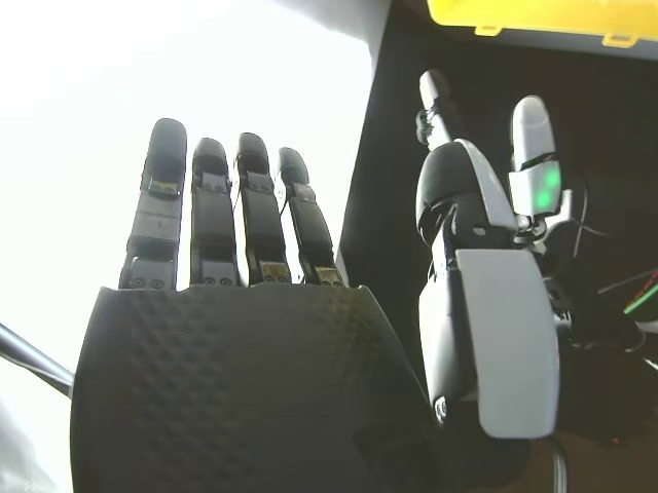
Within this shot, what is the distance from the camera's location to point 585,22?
299mm

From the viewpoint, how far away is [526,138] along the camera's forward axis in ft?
1.021

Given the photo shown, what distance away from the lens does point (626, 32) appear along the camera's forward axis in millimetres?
285
